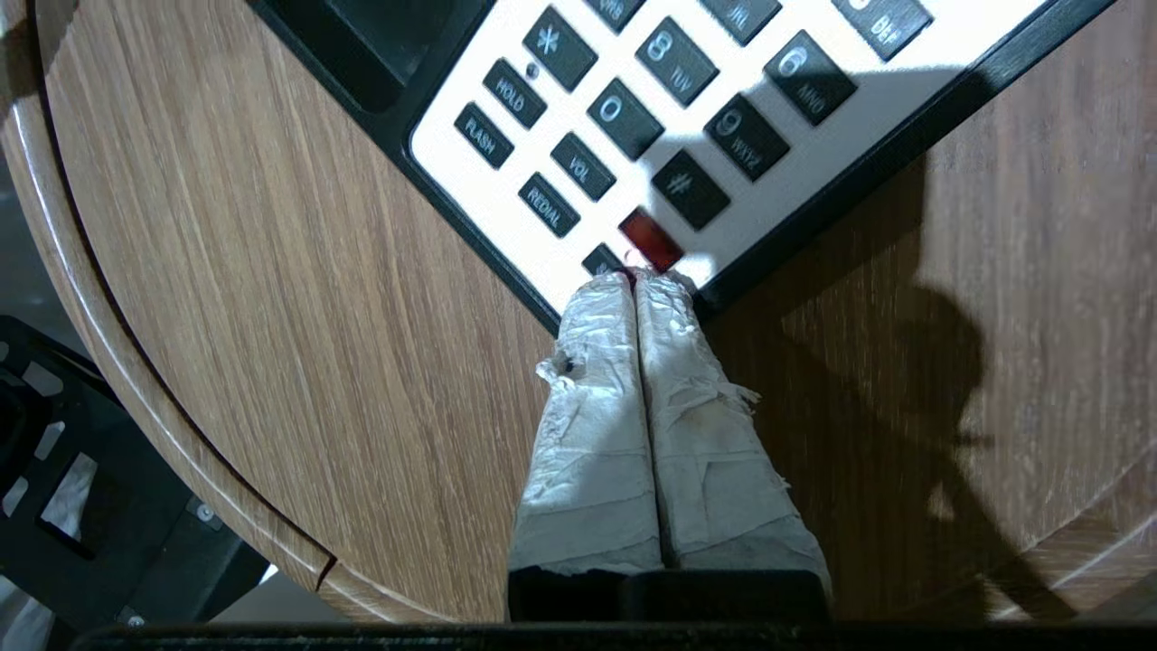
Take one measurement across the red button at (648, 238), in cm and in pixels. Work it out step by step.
Actual size ≈ 1.5 cm
Edge pixels: (627, 216), (674, 265)
Apparent size = √((674 - 627)² + (265 - 216)²) = 68 px
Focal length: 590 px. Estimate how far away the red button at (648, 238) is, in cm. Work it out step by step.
Distance = focal length · actual size / apparent size = 590 · 1.5 / 68 = 13.0 cm
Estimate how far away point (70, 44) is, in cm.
20.7
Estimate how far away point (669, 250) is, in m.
0.128
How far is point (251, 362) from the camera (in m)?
0.218
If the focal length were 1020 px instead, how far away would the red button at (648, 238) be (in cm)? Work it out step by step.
Distance = focal length · actual size / apparent size = 1020 · 1.5 / 68 = 22.5 cm
